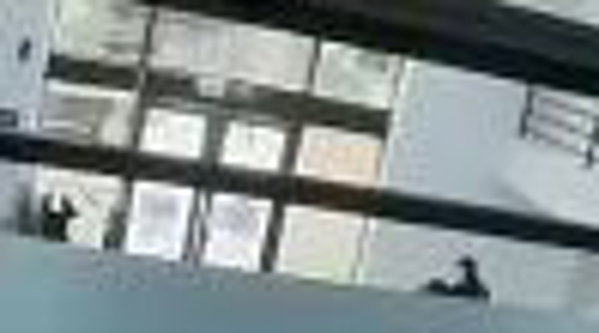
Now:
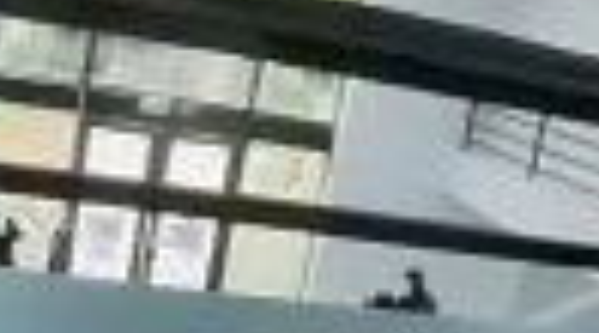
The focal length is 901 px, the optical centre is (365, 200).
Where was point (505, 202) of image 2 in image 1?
[560, 191]
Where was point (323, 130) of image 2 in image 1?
[379, 115]
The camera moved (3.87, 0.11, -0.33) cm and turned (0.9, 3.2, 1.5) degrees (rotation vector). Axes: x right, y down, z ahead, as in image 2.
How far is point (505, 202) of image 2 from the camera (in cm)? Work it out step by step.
Same point in image 1: (560, 191)
Lens distortion: small
Without the rotation = (560, 191) rotated by (-0.9, -3.2, -1.5) degrees = (508, 201)
Disparity in x = 508 - 505 = 3 px, too small to triangulate
Depth ≈ 681.0 cm
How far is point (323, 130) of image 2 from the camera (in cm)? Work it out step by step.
Same point in image 1: (379, 115)
Lens distortion: small
Without the rotation = (379, 115) rotated by (-0.9, -3.2, -1.5) degrees = (327, 130)
Disparity in x = 327 - 323 = 4 px, too small to triangulate
Depth ≈ 722.8 cm
